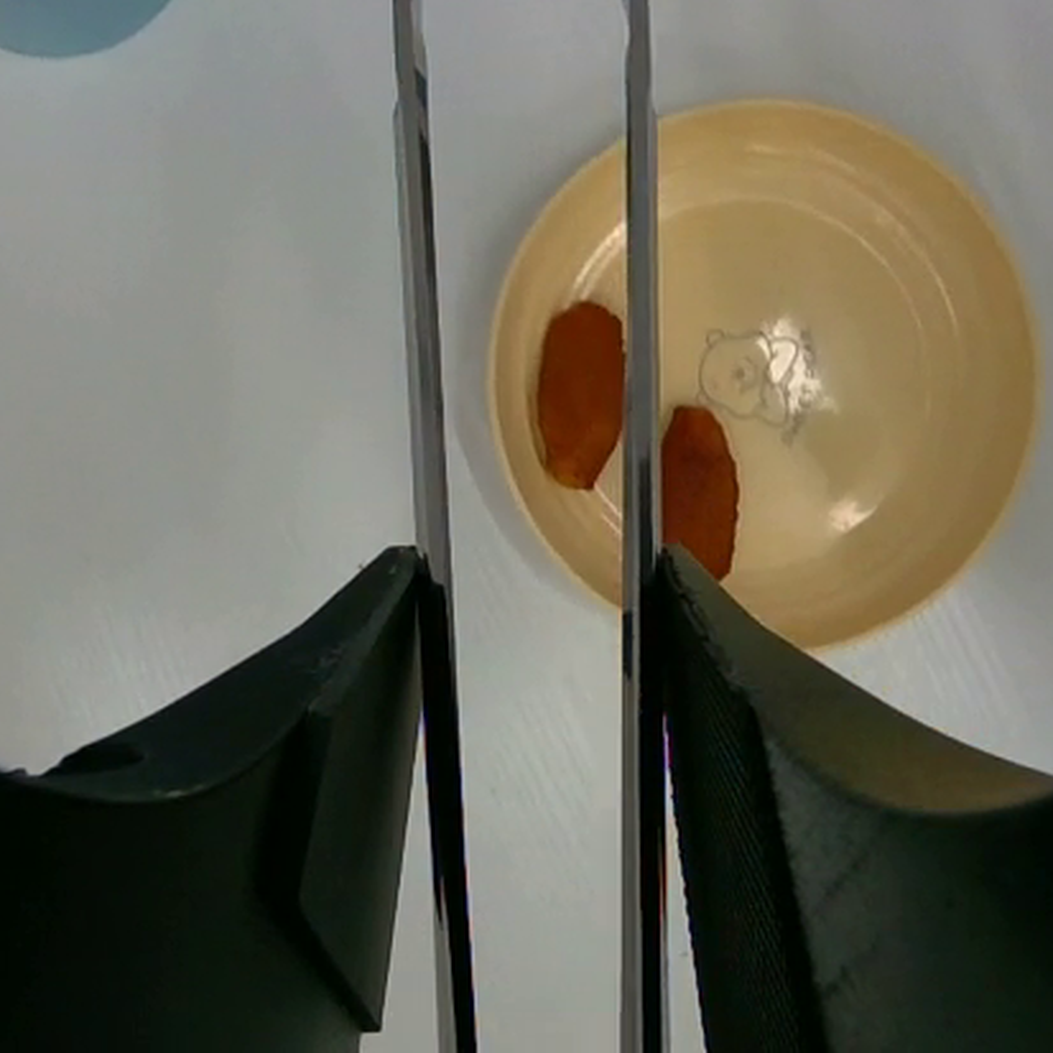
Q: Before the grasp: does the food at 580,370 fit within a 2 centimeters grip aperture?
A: No
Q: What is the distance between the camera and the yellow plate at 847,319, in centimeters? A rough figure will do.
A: Approximately 38 centimeters
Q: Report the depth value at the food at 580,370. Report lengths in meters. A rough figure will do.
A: Approximately 0.36 meters
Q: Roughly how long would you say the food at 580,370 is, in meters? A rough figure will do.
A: Approximately 0.07 meters
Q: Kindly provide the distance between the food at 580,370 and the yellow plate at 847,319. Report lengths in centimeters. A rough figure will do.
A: Approximately 11 centimeters
